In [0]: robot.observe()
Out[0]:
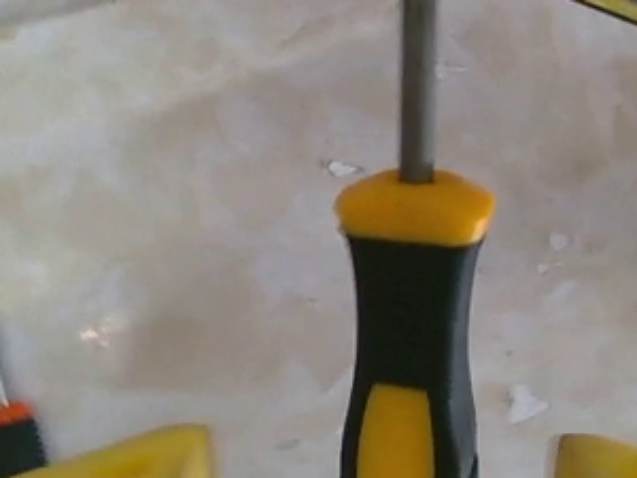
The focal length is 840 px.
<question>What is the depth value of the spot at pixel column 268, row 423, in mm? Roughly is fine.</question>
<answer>248 mm</answer>
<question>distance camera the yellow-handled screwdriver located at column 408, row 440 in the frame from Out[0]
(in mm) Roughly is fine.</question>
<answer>93 mm</answer>
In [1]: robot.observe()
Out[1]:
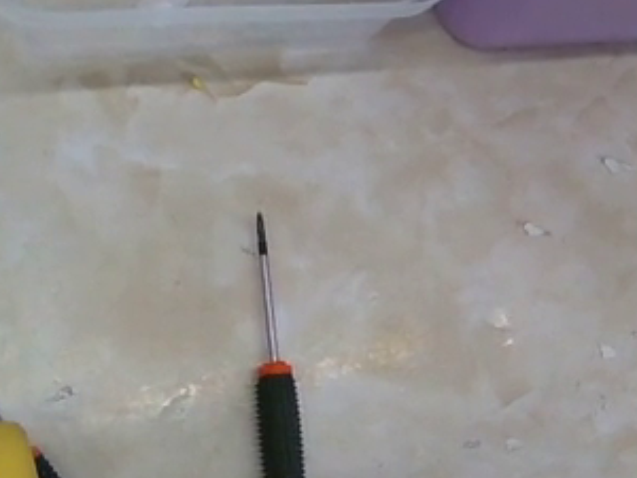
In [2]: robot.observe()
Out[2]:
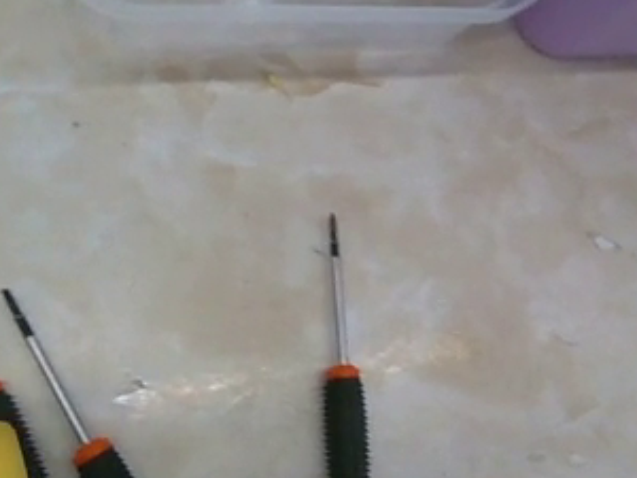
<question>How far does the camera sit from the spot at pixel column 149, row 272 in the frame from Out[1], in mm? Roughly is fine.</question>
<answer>275 mm</answer>
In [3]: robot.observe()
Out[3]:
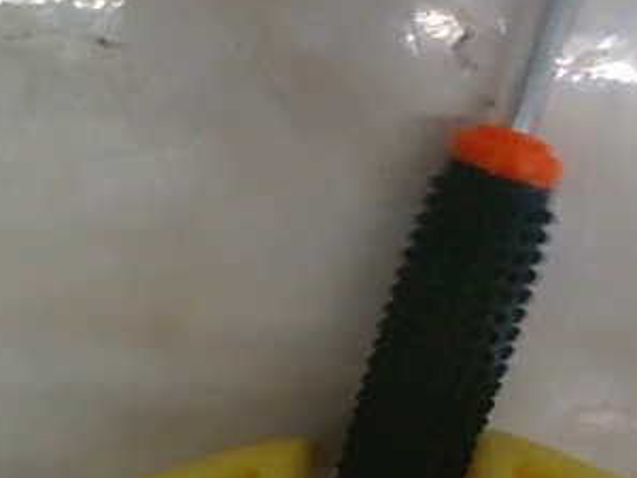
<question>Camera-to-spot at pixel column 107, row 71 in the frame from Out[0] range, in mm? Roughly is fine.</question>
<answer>249 mm</answer>
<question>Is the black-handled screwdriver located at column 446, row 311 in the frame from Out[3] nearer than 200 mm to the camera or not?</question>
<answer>yes</answer>
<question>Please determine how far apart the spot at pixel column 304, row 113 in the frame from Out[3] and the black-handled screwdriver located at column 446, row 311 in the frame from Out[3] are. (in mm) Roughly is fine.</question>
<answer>24 mm</answer>
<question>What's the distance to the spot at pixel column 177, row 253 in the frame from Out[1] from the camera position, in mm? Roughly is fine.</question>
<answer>278 mm</answer>
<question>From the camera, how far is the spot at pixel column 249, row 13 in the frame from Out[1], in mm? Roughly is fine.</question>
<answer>268 mm</answer>
